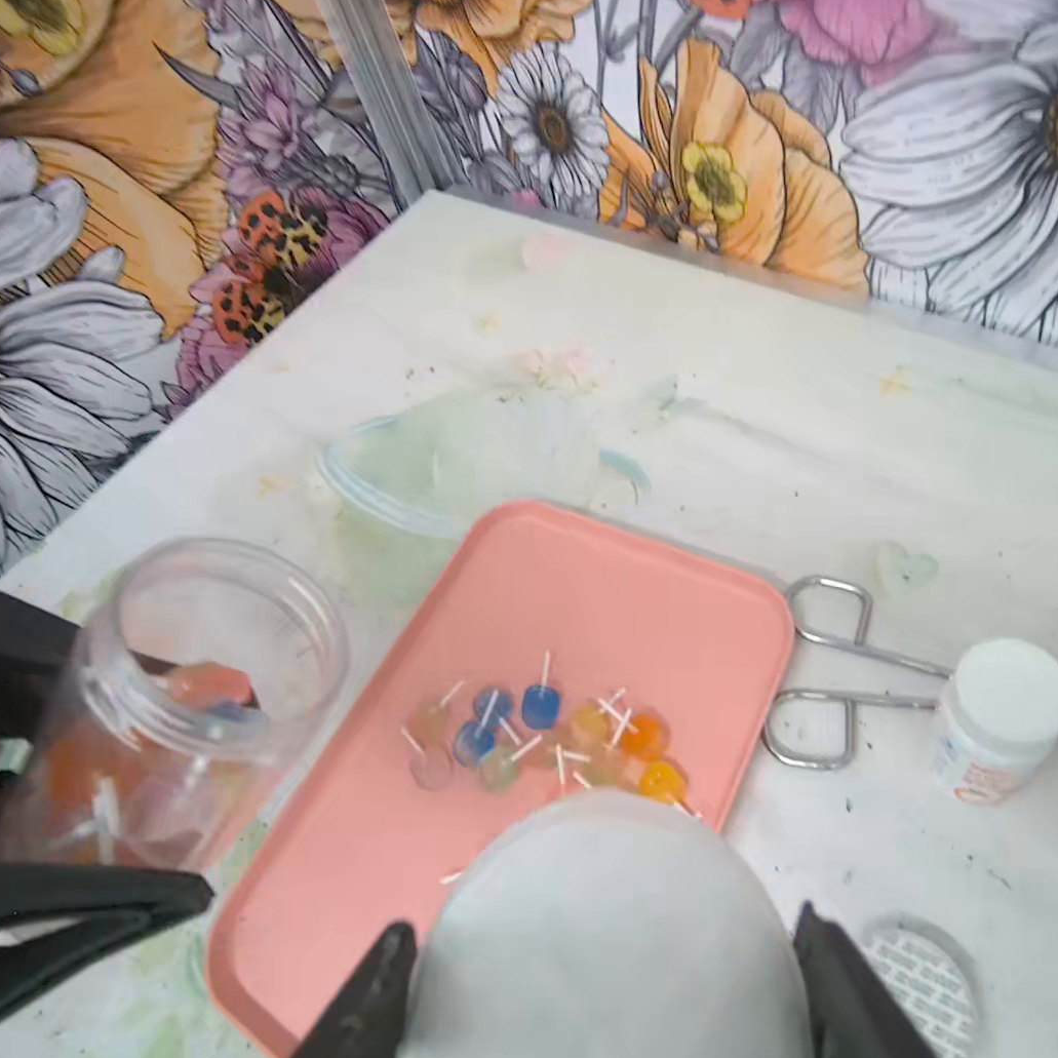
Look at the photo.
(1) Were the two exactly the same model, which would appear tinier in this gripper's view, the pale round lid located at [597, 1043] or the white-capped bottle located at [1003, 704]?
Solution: The white-capped bottle
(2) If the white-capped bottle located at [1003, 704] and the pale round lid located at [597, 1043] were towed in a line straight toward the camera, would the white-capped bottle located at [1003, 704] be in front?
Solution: No
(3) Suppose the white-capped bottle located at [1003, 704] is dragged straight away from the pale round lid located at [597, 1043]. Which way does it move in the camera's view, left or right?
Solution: Right
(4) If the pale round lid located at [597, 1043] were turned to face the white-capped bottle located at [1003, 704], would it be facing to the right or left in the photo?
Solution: Right
